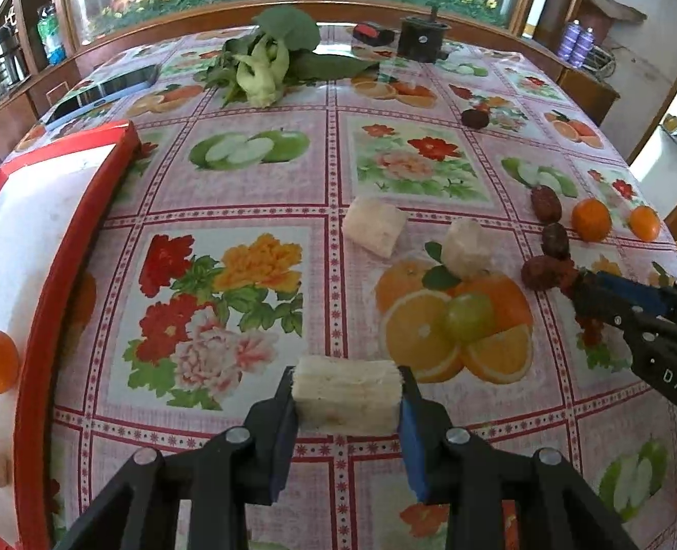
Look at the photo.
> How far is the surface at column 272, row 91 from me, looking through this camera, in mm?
It's about 220 mm away.
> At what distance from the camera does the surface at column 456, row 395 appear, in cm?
Roughly 12.5 cm.
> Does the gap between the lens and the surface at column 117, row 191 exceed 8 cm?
yes
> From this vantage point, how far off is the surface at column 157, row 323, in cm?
Looks like 13.3 cm.
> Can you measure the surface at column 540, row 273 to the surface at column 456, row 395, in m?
Straight line: 0.084 m.
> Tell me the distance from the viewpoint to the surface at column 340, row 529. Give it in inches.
That's 3.6 in.
